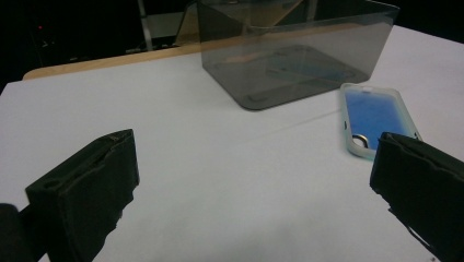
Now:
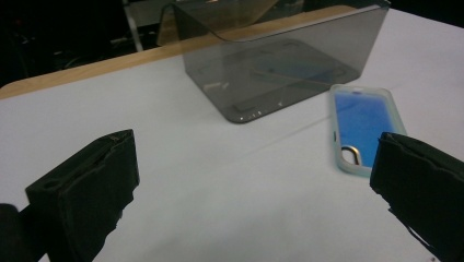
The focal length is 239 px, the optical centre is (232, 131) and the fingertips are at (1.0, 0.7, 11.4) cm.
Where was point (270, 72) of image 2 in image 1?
[284, 70]
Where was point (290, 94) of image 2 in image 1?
[302, 89]
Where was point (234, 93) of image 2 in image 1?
[249, 85]
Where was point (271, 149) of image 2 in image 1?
[284, 133]
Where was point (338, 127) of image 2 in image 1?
[349, 118]
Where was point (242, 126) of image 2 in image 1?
[256, 113]
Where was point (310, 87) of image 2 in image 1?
[320, 85]
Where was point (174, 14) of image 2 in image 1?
[197, 12]
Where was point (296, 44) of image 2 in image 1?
[307, 49]
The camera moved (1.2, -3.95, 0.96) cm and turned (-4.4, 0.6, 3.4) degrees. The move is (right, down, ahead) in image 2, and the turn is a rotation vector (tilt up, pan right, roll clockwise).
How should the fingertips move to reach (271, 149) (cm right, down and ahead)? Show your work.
In image 1: (284, 133)
Lens distortion: small
Without the rotation = (284, 133) rotated by (4.4, -0.6, -3.4) degrees = (281, 112)
Disparity in y = 112 − 149 = -37 px
Pixels from centre = 112 − 131 = -19 px
Depth = (focal length × move down − pixels from centre × move ahead) ÷ disparity = (239 × (-3.95) − (-19) × 0.96) ÷ (-37) = (-944.05 − (-18.24)) ÷ (-37) = -925.81 ÷ (-37) = 25.0 cm
Right of the camera = (x − centre x) × depth ÷ focal length = (271 − 232) × 25.0 ÷ 239 = 4.1 cm
Down from the camera = (y − centre y) × depth ÷ focal length = (149 − 131) × 25.0 ÷ 239 = 1.9 cm
From the fingertips = (right, down, depth) − fingertips = (4.1, 1.9, 25.0) − (1.0, 0.7, 11.4) = (3.1, 1.2, 13.6) cm
Would the fingertips close on that exact spot? no
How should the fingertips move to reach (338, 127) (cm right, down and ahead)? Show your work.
In image 1: (349, 118)
Lens distortion: small
Without the rotation = (349, 118) rotated by (4.4, -0.6, -3.4) degrees = (345, 93)
Disparity in y = 93 − 127 = -34 px
Pixels from centre = 93 − 131 = -38 px
Depth = (focal length × move down − pixels from centre × move ahead) ÷ disparity = (239 × (-3.95) − (-38) × 0.96) ÷ (-34) = (-944.05 − (-36.48)) ÷ (-34) = -907.57 ÷ (-34) = 26.7 cm
Right of the camera ≈ 12.0 cm
Down from the camera ≈ -0.5 cm
From the fingertips = (right, down, depth) − fingertips = (12.0, -0.5, 26.7) − (1.0, 0.7, 11.4) = (11.0, -1.2, 15.3) cm
Would the fingertips close on that exact spot? no
